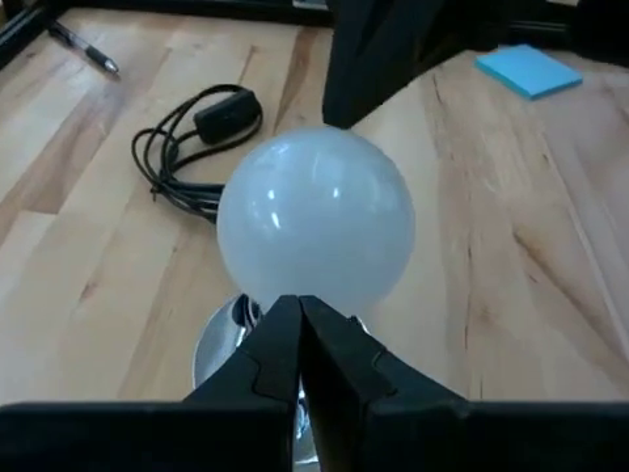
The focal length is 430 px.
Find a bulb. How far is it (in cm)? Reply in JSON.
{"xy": [316, 214], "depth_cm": 11.6}
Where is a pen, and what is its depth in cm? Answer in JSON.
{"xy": [57, 30], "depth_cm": 47.0}
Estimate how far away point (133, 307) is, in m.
0.26
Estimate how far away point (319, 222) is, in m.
0.12
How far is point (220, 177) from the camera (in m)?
0.33
